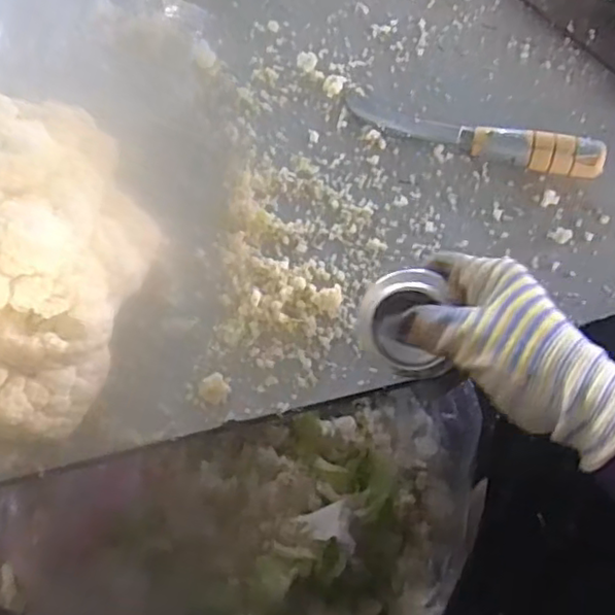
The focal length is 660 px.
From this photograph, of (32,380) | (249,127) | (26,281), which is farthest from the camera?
(249,127)

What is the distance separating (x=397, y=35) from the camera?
48.3cm

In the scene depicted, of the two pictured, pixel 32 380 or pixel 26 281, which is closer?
pixel 26 281

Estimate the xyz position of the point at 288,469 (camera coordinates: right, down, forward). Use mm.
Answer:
(-18, 159, 645)

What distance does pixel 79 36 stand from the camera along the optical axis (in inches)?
17.68

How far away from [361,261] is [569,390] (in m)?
0.166

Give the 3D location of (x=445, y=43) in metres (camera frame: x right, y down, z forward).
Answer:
(0.101, -0.194, 0.481)

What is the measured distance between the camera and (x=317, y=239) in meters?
0.435

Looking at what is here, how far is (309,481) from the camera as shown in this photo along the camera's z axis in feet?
2.079

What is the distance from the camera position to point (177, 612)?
0.587 meters

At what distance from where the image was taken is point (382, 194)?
17.54 inches

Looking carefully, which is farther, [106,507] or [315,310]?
[106,507]

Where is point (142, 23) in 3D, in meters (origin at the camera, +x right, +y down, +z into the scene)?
(-0.118, -0.204, 0.467)

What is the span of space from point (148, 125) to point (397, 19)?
0.657 feet

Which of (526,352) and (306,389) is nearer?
(526,352)

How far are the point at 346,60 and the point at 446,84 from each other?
0.244 feet

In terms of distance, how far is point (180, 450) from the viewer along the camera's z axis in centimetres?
67.0

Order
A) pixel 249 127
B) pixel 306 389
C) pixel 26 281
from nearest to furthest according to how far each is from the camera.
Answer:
pixel 26 281 < pixel 306 389 < pixel 249 127

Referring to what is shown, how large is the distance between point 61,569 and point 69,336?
36.6cm

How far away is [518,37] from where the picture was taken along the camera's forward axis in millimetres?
484

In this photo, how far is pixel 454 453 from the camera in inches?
25.80

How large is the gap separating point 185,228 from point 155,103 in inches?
3.79

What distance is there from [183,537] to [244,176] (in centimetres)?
35.5
